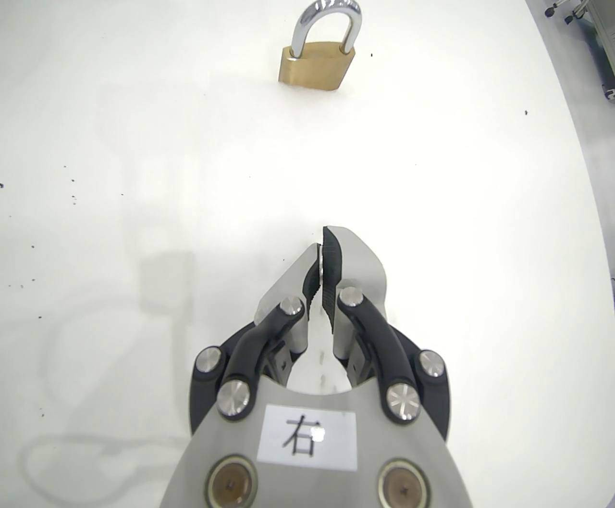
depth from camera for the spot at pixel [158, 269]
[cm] 12.6 cm.
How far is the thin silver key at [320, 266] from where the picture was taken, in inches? Maybe 4.4 in.
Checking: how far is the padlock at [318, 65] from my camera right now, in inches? 5.3 in.
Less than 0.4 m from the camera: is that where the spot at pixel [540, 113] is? yes
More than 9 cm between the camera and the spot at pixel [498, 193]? yes
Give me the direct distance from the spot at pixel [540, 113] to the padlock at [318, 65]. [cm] Around 24.5 cm, point to point.
